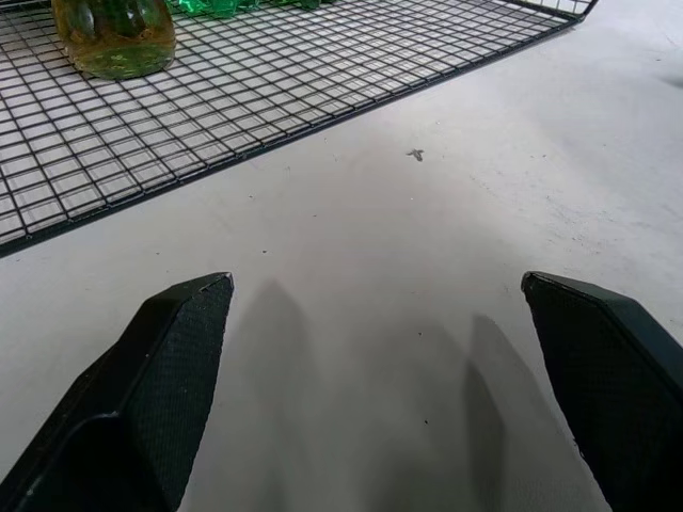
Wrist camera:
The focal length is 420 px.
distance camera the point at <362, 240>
5.4in
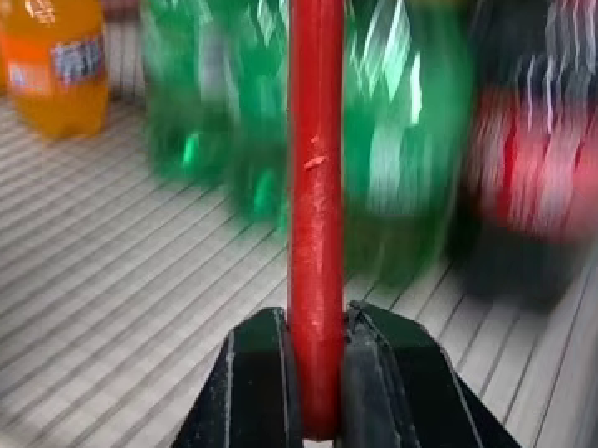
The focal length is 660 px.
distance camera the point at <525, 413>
9.9in
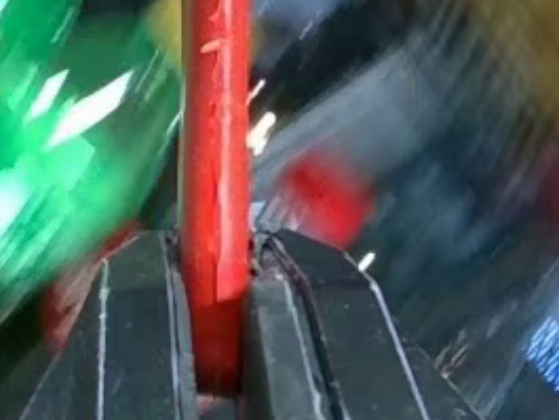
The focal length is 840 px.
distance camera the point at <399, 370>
2.9in
